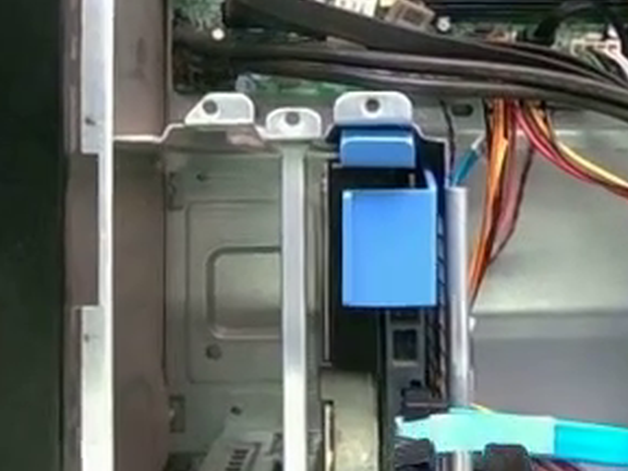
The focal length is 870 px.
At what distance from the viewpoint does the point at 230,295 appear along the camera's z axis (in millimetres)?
352

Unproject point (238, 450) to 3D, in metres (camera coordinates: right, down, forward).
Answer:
(-0.027, 0.079, 0.335)

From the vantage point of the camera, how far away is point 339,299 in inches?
7.78

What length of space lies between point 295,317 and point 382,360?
0.88 inches

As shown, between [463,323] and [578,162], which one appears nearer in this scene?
[463,323]

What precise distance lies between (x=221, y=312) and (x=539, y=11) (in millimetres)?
172

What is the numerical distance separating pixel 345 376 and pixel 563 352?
0.577ft

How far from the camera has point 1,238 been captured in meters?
0.18

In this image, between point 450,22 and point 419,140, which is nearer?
point 419,140

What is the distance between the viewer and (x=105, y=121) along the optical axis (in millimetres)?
186

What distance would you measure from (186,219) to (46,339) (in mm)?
170

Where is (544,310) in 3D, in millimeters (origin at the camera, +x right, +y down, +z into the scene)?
(94, 31, 348)

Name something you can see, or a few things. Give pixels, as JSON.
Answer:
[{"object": "light blue data cable", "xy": [554, 437]}]

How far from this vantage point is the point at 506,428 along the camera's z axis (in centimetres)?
18.7

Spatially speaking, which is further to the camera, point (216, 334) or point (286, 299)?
point (216, 334)

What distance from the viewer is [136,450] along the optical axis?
0.29m

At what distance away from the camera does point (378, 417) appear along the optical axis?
202 mm

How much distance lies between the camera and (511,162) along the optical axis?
0.897ft
